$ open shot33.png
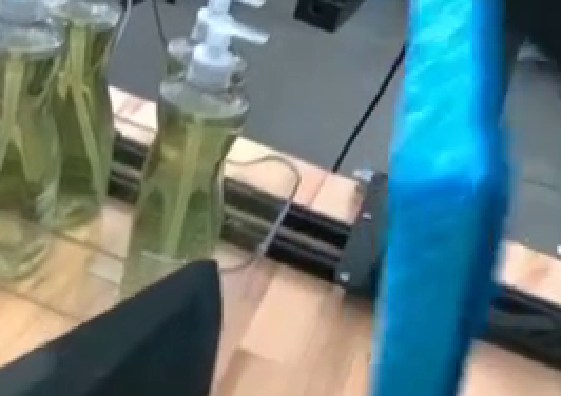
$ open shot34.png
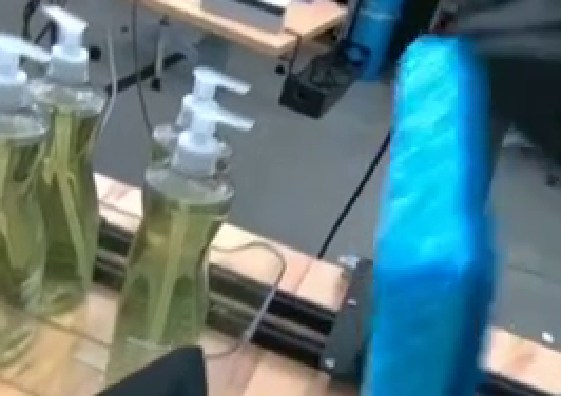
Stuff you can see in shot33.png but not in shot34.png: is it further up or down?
down

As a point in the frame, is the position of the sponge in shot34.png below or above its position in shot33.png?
below

